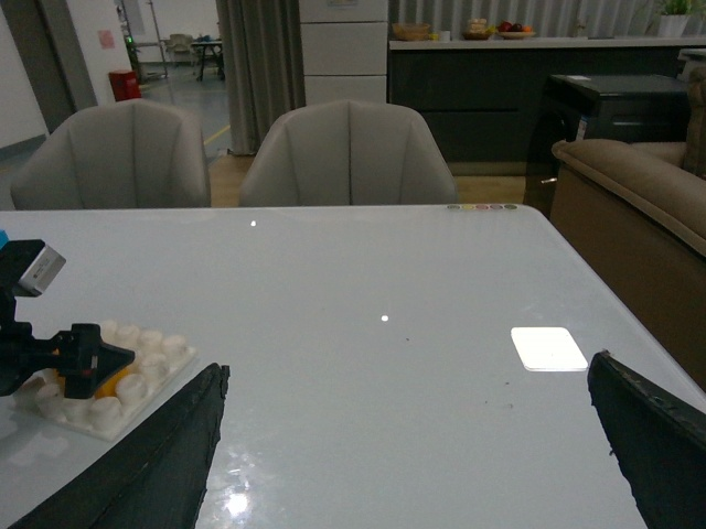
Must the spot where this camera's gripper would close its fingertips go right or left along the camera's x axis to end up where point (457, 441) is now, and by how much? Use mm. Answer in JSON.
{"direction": "right", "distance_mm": 86}

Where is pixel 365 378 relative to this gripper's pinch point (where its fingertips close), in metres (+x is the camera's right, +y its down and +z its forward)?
(0.005, 0.094, 0.368)

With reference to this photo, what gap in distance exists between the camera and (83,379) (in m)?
0.377

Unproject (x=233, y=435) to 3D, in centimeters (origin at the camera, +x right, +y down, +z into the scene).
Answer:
(-11.0, 15.2, 40.1)

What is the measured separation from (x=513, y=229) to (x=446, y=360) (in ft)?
1.303

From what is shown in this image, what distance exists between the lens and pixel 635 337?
1.716ft

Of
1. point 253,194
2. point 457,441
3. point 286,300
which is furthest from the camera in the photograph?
point 253,194

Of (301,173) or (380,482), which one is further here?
(301,173)

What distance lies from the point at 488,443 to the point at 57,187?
3.448ft

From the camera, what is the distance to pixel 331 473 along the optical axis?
1.212 ft

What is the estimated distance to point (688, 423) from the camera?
7.4 cm

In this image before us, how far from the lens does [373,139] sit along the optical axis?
96.9 cm

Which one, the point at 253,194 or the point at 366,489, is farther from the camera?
the point at 253,194

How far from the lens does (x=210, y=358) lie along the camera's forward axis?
49.4 centimetres

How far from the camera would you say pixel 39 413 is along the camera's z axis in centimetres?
40.7

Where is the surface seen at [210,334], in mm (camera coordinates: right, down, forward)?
(-176, 79, 538)

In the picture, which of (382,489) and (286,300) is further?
(286,300)

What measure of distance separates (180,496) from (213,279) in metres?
0.609

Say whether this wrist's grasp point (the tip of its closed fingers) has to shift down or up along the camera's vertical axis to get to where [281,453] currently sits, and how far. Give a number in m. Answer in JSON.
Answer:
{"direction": "down", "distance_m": 0.139}

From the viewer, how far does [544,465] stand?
0.372m

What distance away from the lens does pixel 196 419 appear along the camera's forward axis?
3.31 inches

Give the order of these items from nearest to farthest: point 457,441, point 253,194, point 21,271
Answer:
point 21,271 < point 457,441 < point 253,194

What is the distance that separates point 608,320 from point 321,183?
648 mm

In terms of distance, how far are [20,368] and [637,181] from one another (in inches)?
55.44

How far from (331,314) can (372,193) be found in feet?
1.567

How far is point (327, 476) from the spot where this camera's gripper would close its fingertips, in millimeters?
307

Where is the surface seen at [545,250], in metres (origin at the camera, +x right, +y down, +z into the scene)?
(0.318, -0.032, 0.724)
